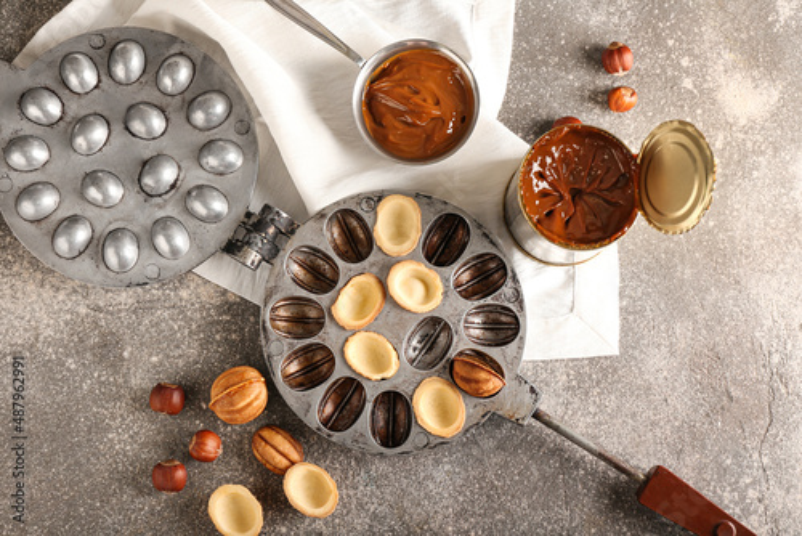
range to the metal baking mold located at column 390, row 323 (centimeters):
57
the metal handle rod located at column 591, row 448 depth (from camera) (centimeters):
59
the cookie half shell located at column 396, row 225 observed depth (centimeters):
57
